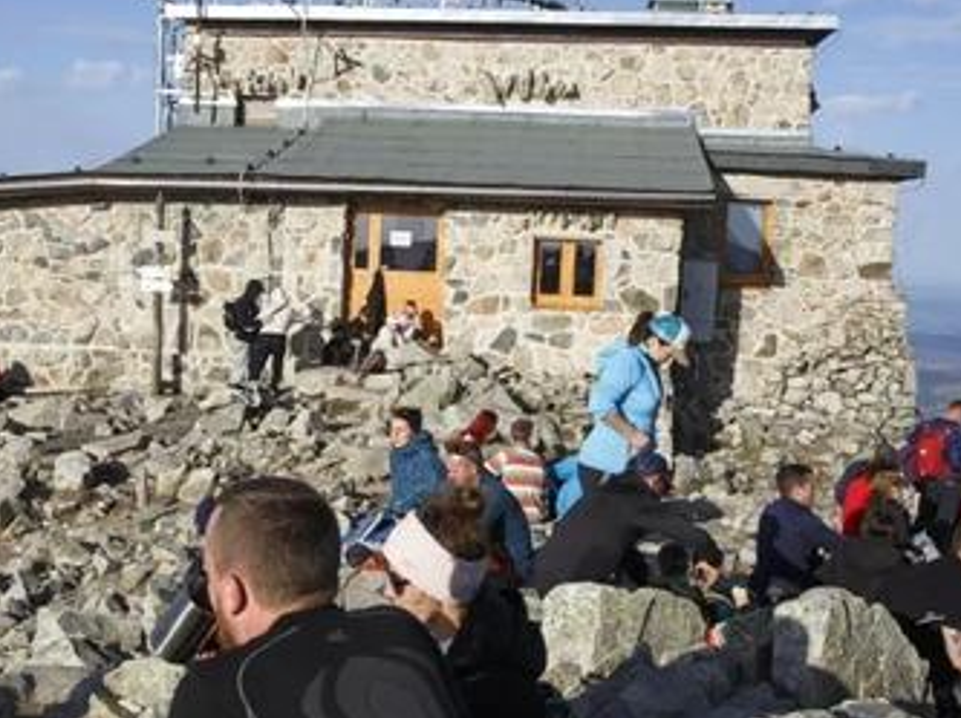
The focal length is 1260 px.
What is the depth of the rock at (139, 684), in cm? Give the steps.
Opposite edges: (108, 692), (185, 670)
Real size ≈ 35.1 cm
Size in the image = √((185 − 108)² + (692 − 670)²) = 80 px
Distance from the camera = focal length × real size / size in the image = 1260 × 35.1 / 80 = 552.8 cm
